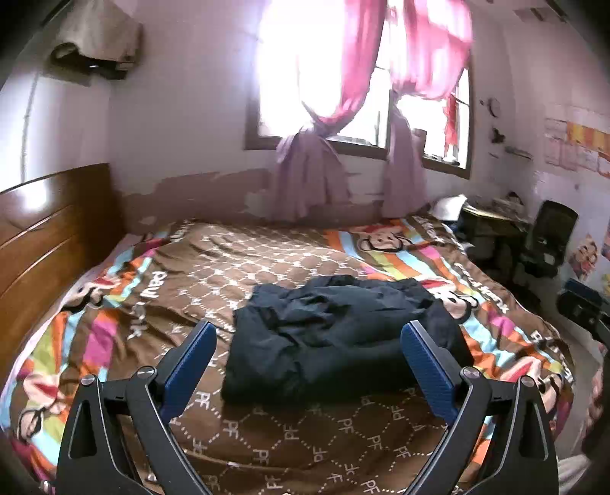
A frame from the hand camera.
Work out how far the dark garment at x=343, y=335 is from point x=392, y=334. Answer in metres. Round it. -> About 0.10 m, straight-line.
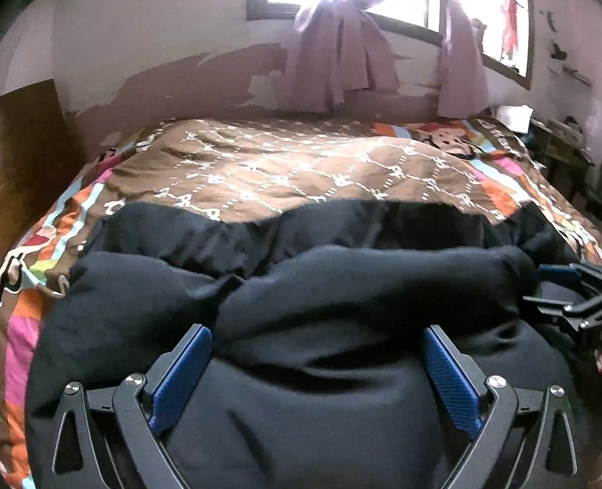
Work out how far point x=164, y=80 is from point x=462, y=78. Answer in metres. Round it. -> About 1.30 m, straight-line.
